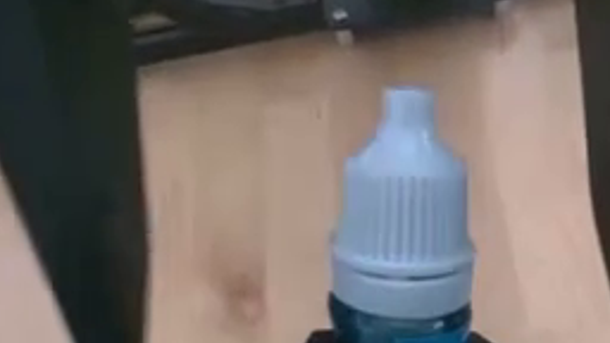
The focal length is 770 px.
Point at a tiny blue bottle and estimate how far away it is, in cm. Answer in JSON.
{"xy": [401, 246], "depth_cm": 9.2}
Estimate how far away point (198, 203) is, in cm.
48.8
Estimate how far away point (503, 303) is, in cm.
41.2
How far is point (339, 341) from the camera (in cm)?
9.7
